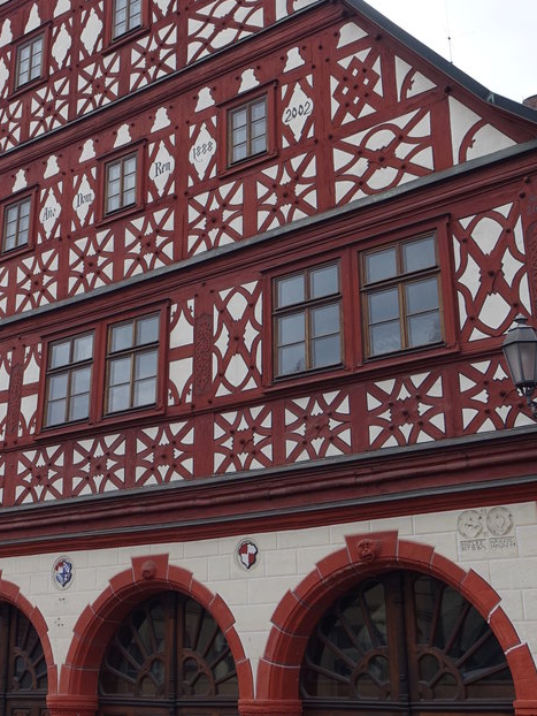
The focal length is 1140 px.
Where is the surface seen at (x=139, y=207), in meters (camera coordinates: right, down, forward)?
(-1.80, -2.10, 15.77)

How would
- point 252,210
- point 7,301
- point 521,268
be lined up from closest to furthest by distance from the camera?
1. point 521,268
2. point 252,210
3. point 7,301

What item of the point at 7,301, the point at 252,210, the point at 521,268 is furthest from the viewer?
the point at 7,301

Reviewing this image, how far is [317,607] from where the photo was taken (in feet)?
41.6

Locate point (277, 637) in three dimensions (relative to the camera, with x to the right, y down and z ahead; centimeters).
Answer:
(9, 306, 1267)

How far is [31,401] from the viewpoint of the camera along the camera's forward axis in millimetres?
16411

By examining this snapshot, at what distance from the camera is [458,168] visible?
12542 mm

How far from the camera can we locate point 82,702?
14.5 m

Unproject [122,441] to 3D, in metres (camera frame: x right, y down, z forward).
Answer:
(-1.92, 1.09, 14.90)

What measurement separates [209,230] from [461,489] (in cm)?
509

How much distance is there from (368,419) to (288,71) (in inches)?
193

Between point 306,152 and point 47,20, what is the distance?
6.78 m

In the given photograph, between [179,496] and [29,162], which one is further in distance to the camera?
[29,162]

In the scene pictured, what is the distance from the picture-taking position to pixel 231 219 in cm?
1460

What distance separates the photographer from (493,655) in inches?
459

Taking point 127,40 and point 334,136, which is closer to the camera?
point 334,136

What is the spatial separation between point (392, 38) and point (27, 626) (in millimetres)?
9417

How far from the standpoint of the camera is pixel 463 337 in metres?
12.1

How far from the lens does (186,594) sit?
1396 centimetres

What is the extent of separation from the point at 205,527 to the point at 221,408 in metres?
1.44

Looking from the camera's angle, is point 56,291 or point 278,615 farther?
point 56,291

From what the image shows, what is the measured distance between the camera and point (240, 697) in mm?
12847

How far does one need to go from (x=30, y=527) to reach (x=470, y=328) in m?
7.03
